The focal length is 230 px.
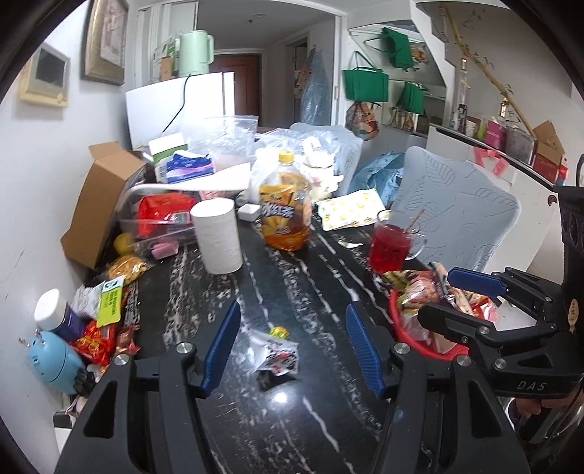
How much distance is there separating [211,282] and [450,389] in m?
0.400

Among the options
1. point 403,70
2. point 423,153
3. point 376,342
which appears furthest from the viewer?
point 403,70

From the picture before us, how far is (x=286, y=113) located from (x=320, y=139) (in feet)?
8.083

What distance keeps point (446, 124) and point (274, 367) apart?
6.540 ft

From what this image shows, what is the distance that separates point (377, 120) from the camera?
1.892 meters

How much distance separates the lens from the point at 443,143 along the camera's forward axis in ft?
4.112

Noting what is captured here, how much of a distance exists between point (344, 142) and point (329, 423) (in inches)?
29.64

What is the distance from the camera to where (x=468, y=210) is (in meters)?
0.506

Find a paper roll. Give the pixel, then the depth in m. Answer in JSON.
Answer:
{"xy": [219, 237], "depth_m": 0.365}

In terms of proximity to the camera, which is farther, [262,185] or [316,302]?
[262,185]

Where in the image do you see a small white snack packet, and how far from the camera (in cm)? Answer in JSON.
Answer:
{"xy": [277, 356], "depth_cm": 24.7}

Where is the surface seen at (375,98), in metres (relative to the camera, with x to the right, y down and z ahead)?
(0.765, -1.348, 1.600)

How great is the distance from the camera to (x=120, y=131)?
728mm

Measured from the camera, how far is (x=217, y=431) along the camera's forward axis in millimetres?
192

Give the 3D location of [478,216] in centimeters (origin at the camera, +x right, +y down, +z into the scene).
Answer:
(54.5, -8.9, 47.7)

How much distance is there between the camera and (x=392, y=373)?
0.059 meters

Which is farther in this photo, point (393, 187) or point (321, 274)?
point (393, 187)

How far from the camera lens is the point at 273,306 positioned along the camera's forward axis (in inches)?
14.04

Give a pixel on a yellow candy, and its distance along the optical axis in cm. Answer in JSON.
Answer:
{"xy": [279, 332], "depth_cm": 29.2}

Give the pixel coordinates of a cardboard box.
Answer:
(99, 204)

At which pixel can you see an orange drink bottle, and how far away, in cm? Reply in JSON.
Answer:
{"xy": [285, 215], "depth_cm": 41.9}

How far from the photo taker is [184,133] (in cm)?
63.7

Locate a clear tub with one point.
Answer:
(157, 222)
